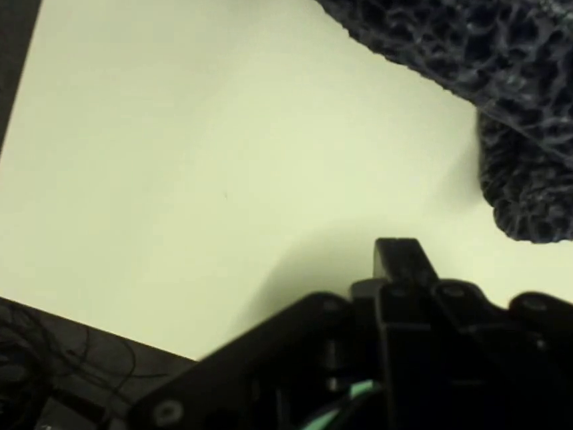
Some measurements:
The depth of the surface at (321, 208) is 38.2 cm.
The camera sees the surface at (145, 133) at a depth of 34.5 cm.
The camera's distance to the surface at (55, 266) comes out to 42.5 cm.
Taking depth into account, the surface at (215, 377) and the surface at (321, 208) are 29.2 cm apart.
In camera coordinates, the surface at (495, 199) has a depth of 33.6 cm.
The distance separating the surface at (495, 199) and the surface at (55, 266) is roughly 35.8 cm.
